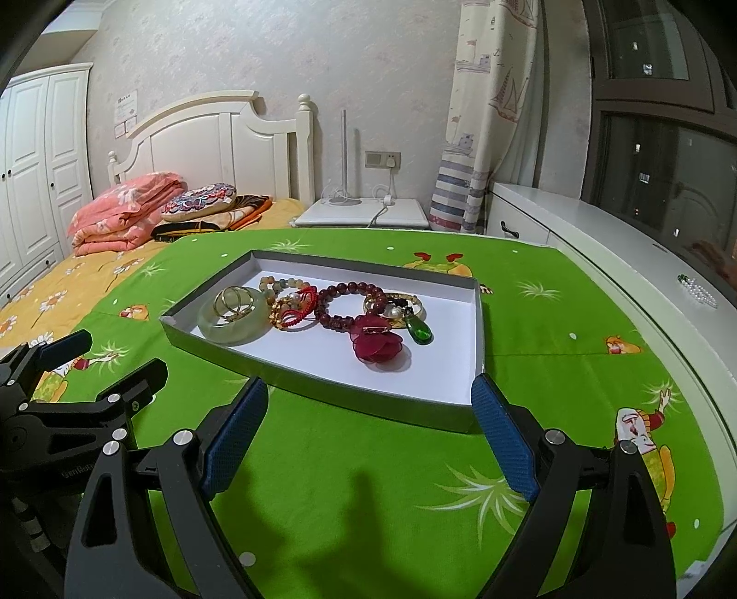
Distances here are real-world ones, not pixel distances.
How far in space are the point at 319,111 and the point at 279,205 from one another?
0.525 metres

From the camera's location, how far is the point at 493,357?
24.2cm

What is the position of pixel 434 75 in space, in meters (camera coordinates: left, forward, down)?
(-0.308, 1.022, -1.108)

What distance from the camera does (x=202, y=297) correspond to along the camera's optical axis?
284 mm

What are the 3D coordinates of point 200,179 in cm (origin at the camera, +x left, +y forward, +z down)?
(98.8, 131.8, -72.0)

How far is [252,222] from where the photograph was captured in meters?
1.122

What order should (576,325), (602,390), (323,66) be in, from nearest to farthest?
(602,390) < (576,325) < (323,66)

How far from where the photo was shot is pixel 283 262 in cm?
35.7

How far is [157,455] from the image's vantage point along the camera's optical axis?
2.27 inches

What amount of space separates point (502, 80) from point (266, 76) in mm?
1146

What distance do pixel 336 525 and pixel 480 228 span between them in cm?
99.6

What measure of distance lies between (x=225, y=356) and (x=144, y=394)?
0.338 feet

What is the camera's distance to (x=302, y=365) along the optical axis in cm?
23.2

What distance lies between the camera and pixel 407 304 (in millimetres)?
292

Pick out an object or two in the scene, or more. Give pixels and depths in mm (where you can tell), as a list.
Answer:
- red flower brooch (378,347): 225 mm
- shallow grey box (322,390): 190 mm
- white counter (645,257)
- dark red bead bracelet (349,303)
- pale green jade bangle (216,330)
- red cord bracelet (295,316)

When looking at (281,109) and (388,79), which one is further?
(281,109)

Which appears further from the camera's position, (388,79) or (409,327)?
(388,79)

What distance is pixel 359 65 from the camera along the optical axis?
1018 millimetres
